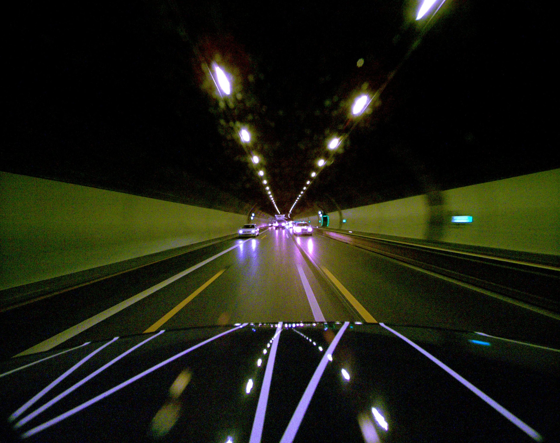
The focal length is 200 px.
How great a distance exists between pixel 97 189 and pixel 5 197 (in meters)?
2.44

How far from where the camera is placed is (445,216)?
1154 cm

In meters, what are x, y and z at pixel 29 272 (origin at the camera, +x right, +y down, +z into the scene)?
(-7.05, 1.36, 5.52)

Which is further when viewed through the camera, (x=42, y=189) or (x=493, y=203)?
(x=493, y=203)

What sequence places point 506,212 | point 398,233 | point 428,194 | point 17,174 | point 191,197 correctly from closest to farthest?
point 17,174 → point 506,212 → point 428,194 → point 191,197 → point 398,233

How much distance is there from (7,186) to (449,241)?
1764 centimetres

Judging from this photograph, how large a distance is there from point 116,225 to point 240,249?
6.24m

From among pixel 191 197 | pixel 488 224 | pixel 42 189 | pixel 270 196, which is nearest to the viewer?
pixel 42 189

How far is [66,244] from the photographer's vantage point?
21.6ft

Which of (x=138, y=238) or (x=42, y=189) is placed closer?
(x=42, y=189)

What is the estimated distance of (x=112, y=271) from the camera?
23.6 ft

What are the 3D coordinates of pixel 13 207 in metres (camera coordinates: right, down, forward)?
(-7.18, -0.43, 5.28)

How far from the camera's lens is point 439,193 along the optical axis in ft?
38.3

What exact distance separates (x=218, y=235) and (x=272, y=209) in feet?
186

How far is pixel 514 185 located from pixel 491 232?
2172mm

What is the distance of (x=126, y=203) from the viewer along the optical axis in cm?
896

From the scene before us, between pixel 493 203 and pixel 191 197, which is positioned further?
pixel 191 197

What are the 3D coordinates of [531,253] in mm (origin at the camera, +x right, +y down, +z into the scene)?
(9370, 1105, 7355)

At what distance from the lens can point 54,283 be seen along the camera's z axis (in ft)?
19.5

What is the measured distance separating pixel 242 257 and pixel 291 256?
2424 mm

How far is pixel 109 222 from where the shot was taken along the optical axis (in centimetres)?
824

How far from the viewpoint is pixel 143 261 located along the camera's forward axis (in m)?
8.98

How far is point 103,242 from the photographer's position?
26.0 feet
